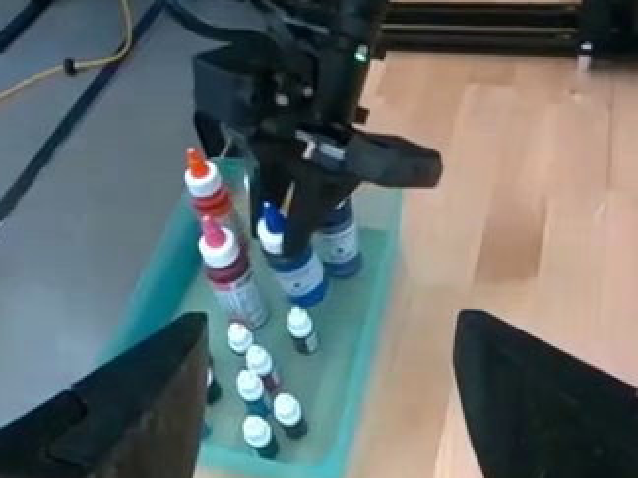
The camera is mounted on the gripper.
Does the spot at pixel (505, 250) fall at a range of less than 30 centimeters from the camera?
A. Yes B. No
B
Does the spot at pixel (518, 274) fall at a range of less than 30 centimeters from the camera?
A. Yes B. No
B
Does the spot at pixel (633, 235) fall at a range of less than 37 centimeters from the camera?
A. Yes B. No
B
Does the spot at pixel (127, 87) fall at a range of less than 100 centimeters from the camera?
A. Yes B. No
B
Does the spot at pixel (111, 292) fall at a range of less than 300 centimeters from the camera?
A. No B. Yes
B
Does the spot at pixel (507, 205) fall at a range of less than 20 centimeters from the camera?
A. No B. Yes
A
